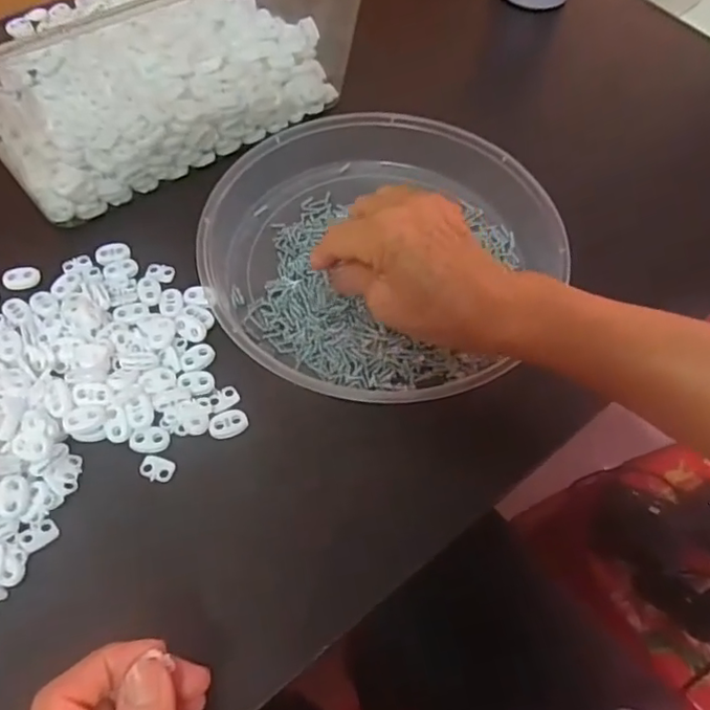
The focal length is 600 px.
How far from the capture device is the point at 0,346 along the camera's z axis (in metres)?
0.362

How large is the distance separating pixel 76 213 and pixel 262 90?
0.162 meters

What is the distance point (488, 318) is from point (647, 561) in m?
0.447

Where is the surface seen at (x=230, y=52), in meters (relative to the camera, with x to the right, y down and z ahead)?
(-0.098, -0.239, 0.473)

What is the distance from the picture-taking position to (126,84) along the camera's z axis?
0.425 m

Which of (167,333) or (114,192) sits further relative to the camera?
(114,192)

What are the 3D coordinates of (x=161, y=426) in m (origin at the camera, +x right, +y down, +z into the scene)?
(-0.112, 0.042, 0.347)

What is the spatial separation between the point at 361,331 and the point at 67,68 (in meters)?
0.355

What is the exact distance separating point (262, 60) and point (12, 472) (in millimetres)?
356

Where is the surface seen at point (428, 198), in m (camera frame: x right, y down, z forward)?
(0.038, -0.082, 0.312)

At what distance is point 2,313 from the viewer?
38.1cm

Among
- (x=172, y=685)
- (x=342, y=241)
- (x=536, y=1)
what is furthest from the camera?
(x=536, y=1)

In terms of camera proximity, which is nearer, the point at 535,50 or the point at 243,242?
the point at 243,242

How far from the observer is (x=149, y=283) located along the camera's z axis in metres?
0.400

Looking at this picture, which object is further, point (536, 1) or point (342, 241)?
point (536, 1)

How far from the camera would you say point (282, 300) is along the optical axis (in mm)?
393

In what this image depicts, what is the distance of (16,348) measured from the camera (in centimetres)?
36.1

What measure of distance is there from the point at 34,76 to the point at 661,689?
796mm

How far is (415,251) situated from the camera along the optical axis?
0.293 meters

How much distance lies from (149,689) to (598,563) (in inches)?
20.78

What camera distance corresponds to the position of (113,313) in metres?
0.382

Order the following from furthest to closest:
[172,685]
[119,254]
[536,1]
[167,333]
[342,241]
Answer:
[536,1], [119,254], [167,333], [342,241], [172,685]

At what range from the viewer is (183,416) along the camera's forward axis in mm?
349
